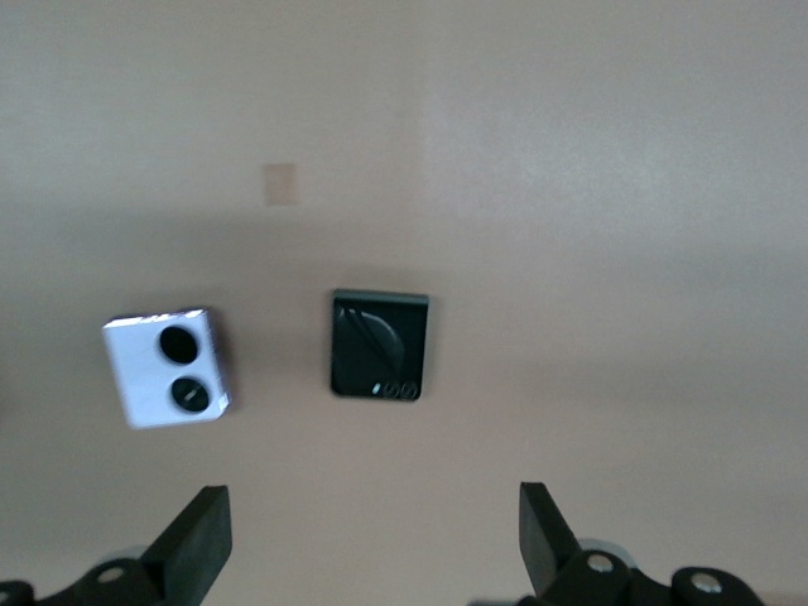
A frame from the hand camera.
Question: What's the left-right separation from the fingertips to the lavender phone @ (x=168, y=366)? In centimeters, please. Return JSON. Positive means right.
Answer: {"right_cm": -17.1}

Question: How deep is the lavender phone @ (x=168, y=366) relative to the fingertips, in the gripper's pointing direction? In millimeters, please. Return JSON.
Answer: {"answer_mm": 203}

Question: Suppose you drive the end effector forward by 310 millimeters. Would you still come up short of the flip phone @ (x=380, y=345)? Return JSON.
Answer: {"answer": false}

